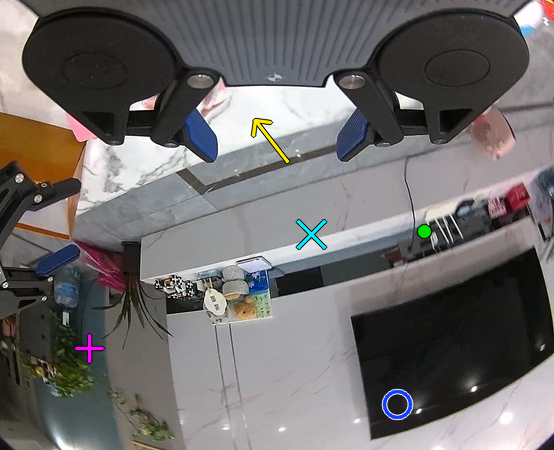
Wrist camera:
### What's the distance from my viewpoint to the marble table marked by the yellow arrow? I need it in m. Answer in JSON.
{"result_m": 0.396}

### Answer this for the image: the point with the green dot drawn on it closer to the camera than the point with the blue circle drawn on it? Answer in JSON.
{"result": false}

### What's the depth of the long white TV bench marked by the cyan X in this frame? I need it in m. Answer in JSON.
{"result_m": 1.118}

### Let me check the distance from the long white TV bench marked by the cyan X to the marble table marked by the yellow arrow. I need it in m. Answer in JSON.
{"result_m": 0.779}

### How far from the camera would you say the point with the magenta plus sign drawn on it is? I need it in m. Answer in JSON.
{"result_m": 1.337}

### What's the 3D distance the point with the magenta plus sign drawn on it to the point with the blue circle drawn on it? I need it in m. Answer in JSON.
{"result_m": 2.039}

